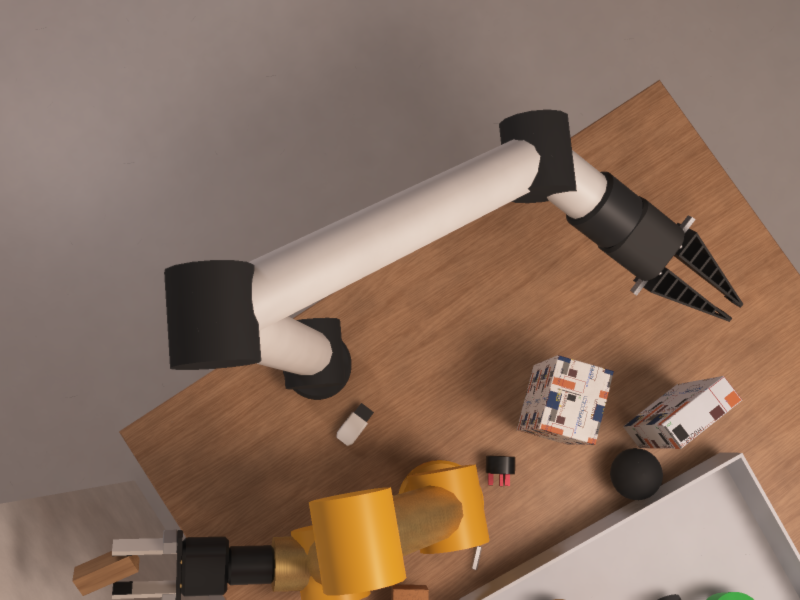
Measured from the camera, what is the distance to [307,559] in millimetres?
1184

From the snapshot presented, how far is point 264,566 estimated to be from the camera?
1.189 m

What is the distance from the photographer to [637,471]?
126.9 cm

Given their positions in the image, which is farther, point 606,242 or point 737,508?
point 737,508

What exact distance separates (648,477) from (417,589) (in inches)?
12.74

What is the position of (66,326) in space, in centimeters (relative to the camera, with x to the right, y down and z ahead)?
(-72.8, 5.8, 218.9)

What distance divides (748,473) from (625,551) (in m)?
0.188

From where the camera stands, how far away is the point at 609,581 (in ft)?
4.295

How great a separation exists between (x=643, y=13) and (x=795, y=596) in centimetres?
149.1

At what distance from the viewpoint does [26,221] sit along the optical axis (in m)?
2.217

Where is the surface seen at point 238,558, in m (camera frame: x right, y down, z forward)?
(-0.191, 0.306, 1.186)

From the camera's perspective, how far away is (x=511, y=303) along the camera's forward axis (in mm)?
1358

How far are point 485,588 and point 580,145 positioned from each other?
611 millimetres

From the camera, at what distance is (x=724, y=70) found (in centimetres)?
235.1

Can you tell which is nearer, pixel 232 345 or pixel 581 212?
pixel 232 345

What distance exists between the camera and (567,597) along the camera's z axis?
1304 millimetres

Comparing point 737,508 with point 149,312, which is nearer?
point 737,508
